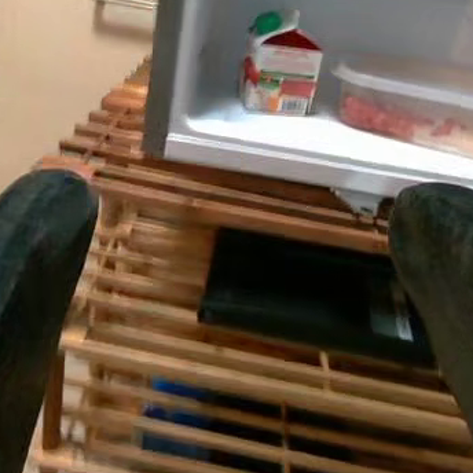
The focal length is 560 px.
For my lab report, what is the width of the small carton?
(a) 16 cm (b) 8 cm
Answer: b
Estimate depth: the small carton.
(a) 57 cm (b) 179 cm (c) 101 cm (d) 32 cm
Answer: a
